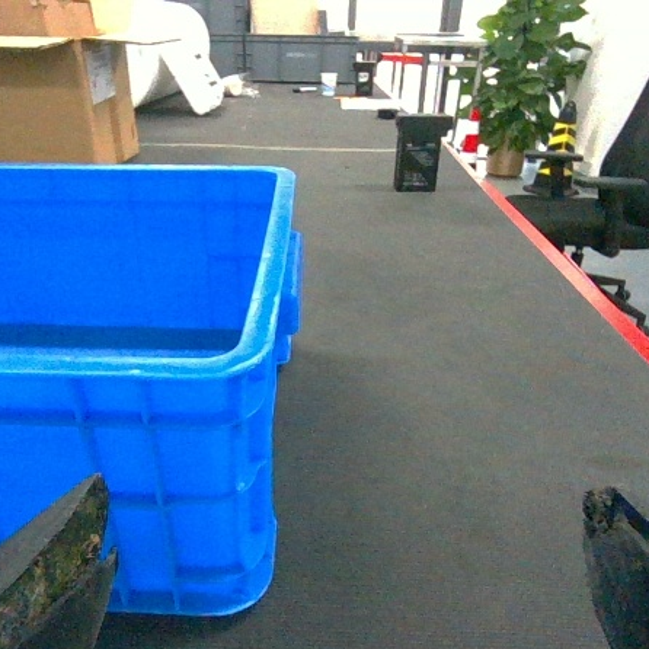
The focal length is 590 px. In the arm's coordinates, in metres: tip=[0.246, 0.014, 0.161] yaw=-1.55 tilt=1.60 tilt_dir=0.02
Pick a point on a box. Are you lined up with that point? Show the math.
Box: at (34, 453)
Spot straight below the gripper: below the image
Offset right in the image ≈ -0.124 m
Offset up in the image ≈ 0.129 m
Image right, in the arm's axes = (cos(yaw), sin(yaw)) = (cos(-1.55), sin(-1.55)) = (0.021, -1.000)
Image up, in the arm's axes = (-sin(yaw), cos(yaw)) = (1.000, 0.021)
Move = offset right * image right + offset up * image up = -0.124 * (0.021, -1.000) + 0.129 * (1.000, 0.021) = (0.126, 0.127) m
Goal = tip + move = (0.246, 0.014) + (0.126, 0.127) = (0.372, 0.141) m
Distance to move = sqrt(0.126^2 + 0.127^2) = 0.179 m
Lined up (within 0.02 m)? 0.179 >= 0.02, so no
